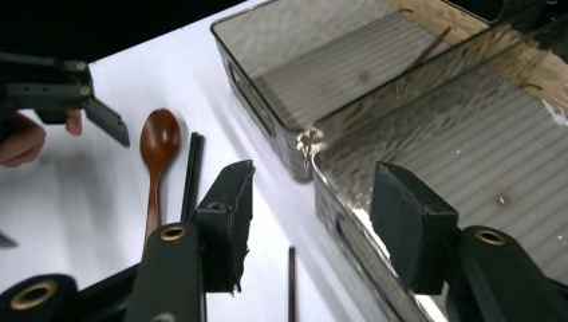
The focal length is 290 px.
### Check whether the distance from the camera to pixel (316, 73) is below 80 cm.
Yes

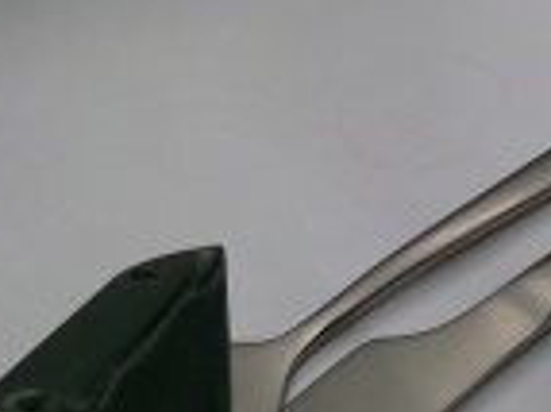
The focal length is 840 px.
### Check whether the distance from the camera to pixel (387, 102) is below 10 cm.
No

